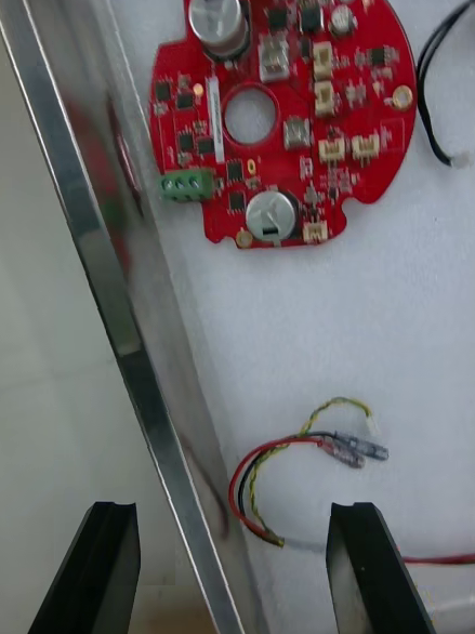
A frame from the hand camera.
For my depth test, please say which of the spot at <55, 256> and the round red circuit board @ <282, 103> is the farther object.
Answer:
The spot at <55, 256>
How far off is the shiny white-lined metal tray @ <93, 233> from whoever took this picture? Roughly is fine. Don't use digits.
Answer:
Fourteen centimetres
ok so the spot at <220, 573> and the spot at <265, 98>, which one is further away from the camera in this shot
Answer:
The spot at <220, 573>
Check: the spot at <286, 202> nearer than 30 centimetres to camera? Answer yes or no.
Answer:
Yes
Looking at this photo, what's the depth of the spot at <314, 184>? Roughly is fine. Don't use digits.
Answer:
Fifteen centimetres
I want to know how far the spot at <89, 441> is from the camera. Roughly is fine. Don't use digits.
Answer:
Nineteen centimetres
